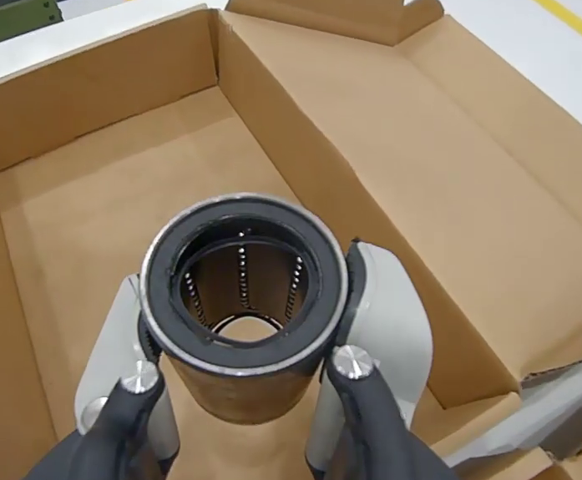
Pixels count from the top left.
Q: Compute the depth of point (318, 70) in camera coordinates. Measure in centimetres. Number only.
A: 29.4
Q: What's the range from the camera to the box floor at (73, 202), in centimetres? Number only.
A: 28.7
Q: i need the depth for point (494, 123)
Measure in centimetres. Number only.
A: 36.7
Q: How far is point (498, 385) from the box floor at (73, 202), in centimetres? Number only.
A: 29.3
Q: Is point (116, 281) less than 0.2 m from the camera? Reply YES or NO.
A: NO
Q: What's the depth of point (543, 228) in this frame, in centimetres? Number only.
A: 27.8
